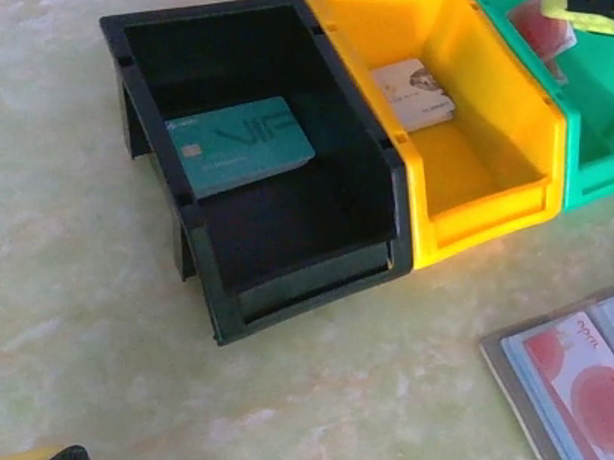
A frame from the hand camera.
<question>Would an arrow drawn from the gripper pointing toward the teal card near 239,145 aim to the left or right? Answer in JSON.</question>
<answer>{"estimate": "left"}</answer>
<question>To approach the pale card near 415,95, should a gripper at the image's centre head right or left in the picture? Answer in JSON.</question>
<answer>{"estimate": "right"}</answer>
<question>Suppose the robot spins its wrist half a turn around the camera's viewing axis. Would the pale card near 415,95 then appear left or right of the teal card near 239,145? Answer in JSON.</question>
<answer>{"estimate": "left"}</answer>
